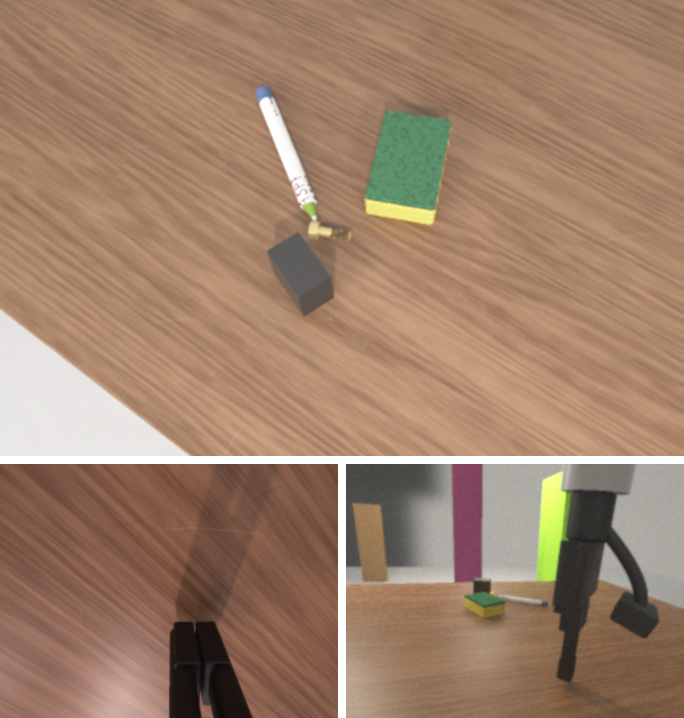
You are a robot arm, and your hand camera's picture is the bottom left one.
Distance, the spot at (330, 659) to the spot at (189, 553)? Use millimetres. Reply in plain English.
The 3D distance between the spot at (330, 659) and the spot at (189, 553) comes to 94 millimetres.
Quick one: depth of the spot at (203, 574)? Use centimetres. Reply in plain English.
The spot at (203, 574) is at a depth of 9 centimetres.
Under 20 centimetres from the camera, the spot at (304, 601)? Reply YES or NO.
YES
